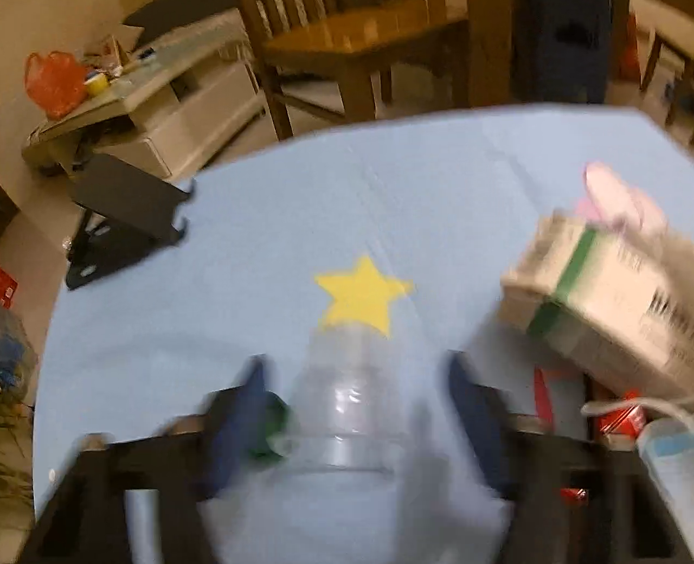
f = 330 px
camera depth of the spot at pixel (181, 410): 15 centimetres.
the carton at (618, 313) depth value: 9 centimetres.
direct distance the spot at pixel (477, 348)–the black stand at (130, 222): 24 centimetres.
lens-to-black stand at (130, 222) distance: 21 centimetres.
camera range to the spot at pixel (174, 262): 22 centimetres.
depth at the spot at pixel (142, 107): 84 centimetres.
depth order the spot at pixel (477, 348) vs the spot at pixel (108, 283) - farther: The spot at pixel (108, 283).
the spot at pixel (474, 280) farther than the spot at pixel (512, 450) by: 10 centimetres.
